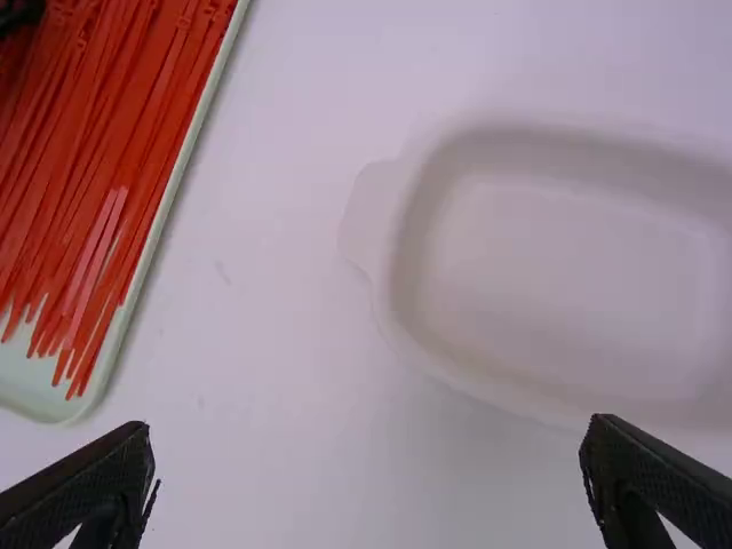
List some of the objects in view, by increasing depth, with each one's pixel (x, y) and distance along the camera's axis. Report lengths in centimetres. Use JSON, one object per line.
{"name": "white plastic tray", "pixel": [554, 272], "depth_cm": 24.5}
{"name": "white plastic tray", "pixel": [26, 389], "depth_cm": 29.3}

